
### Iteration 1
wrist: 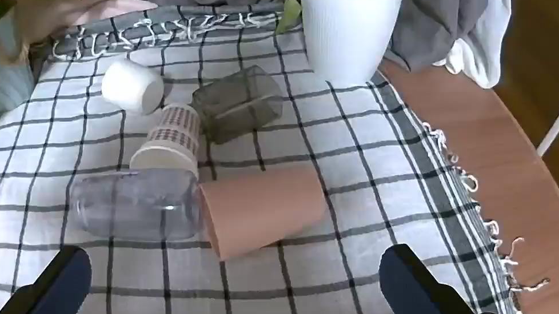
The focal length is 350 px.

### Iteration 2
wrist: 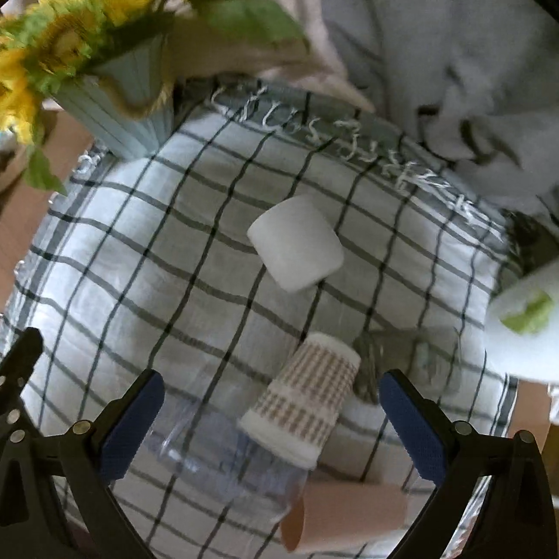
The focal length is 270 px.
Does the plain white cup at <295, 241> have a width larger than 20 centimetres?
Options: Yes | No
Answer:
No
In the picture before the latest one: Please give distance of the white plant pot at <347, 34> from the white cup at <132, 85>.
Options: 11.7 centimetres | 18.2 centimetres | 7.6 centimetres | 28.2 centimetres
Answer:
28.2 centimetres
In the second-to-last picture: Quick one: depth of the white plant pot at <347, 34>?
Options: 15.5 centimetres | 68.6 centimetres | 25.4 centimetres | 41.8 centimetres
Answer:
41.8 centimetres
